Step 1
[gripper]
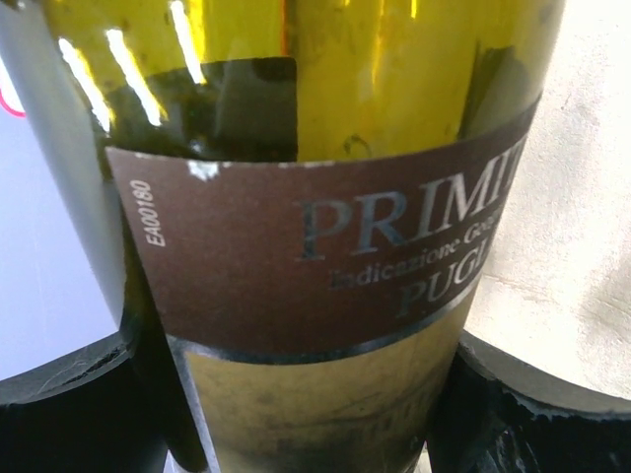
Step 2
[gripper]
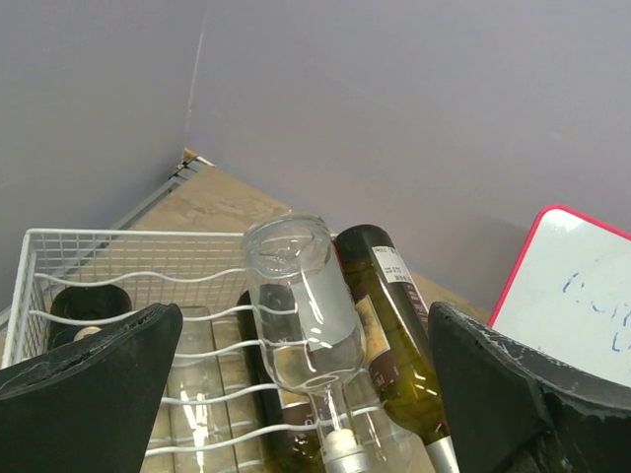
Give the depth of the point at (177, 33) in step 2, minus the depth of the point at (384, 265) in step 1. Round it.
51 cm
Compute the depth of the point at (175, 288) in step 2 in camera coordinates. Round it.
approximately 54 cm
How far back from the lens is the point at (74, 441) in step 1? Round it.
approximately 7 cm
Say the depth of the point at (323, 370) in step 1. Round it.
approximately 7 cm
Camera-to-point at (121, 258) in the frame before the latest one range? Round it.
approximately 6 cm
